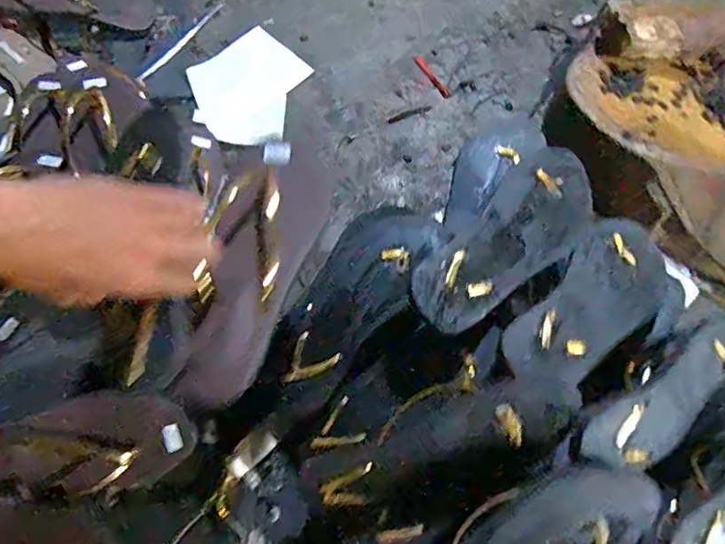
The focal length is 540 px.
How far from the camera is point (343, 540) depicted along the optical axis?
50.3cm

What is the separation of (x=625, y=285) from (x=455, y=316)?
180 mm

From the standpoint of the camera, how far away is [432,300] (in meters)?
0.485

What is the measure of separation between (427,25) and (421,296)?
0.608m

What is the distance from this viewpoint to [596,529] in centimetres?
41.2

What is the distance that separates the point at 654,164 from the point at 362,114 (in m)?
0.374

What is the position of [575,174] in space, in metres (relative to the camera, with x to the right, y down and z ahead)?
(0.222, -0.101, 0.568)

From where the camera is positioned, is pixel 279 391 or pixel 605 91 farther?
pixel 605 91

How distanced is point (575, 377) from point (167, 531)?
0.395 metres

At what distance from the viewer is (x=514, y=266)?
51.1 centimetres

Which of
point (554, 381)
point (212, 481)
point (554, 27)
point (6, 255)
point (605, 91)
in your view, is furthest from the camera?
point (554, 27)

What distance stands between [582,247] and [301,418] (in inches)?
12.81

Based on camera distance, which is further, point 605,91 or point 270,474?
point 605,91

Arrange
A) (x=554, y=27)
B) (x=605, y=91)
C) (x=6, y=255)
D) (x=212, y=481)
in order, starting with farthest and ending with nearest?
(x=554, y=27) → (x=605, y=91) → (x=212, y=481) → (x=6, y=255)

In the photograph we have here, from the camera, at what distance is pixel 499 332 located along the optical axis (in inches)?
19.52

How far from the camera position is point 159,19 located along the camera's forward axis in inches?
31.74

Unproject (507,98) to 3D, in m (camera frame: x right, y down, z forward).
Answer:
(0.209, -0.251, 0.791)

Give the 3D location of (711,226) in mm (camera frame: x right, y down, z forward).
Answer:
(405, -52, 635)

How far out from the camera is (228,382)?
20.69 inches

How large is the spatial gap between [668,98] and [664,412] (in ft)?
1.459

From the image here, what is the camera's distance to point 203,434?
519 millimetres

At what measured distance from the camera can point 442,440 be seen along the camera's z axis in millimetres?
502

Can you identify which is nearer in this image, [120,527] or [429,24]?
[120,527]
